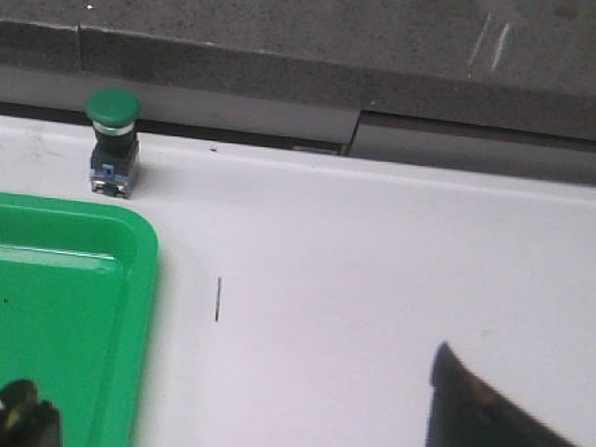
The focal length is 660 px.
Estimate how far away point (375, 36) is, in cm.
53.8
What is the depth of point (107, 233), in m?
0.460
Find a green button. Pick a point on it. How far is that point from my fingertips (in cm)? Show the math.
Where the fingertips would meet: pixel (243, 423), depth: about 11.7 cm
Green button: pixel (113, 107), depth: about 46.6 cm
Ahead = object depth - fingertip depth = 46.6 - 11.7 = 34.9 cm
Right of the fingertips: about -8.3 cm
Down from the fingertips: about -12.7 cm
Total distance = sqrt(ahead^2 + right^2 + down^2) = sqrt(34.9^2 + (-8.3)^2 + (-12.7)^2) = 38.1 cm
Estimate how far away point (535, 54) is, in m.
0.550
